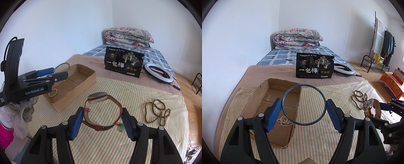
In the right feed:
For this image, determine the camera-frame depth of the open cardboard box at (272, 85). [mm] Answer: The camera is 356 mm from the open cardboard box at (272, 85).
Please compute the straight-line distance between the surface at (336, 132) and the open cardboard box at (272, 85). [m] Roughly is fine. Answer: 0.34 m or so.
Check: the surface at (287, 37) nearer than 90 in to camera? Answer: yes
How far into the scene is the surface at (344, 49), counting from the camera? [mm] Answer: Estimated at 1630 mm.
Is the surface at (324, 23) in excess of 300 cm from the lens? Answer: no
